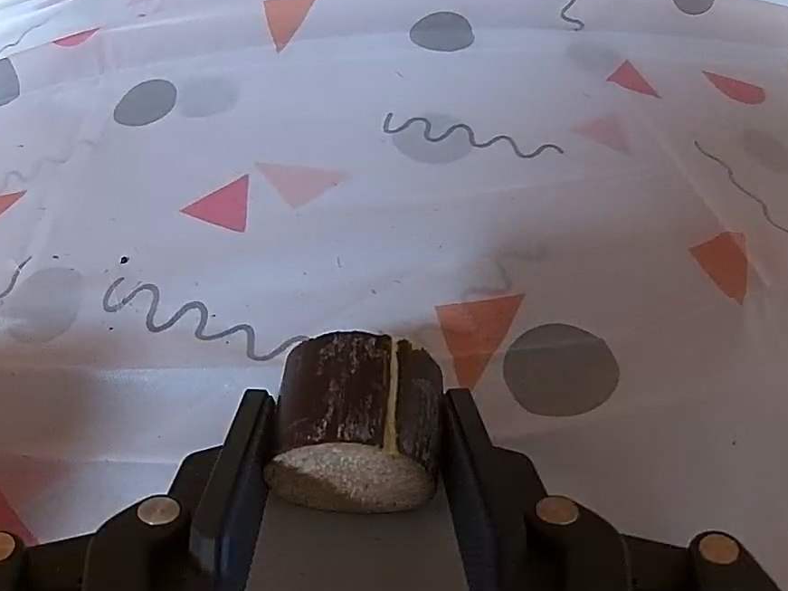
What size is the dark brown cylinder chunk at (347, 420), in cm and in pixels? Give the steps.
Actual size ≈ 3.1 cm
Opposite edges: (277, 415), (439, 428)
Apparent size = √((439 − 277)² + (428 − 415)²) = 163 px
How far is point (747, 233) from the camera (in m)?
0.16
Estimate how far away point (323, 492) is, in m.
0.10
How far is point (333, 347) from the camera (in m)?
0.11
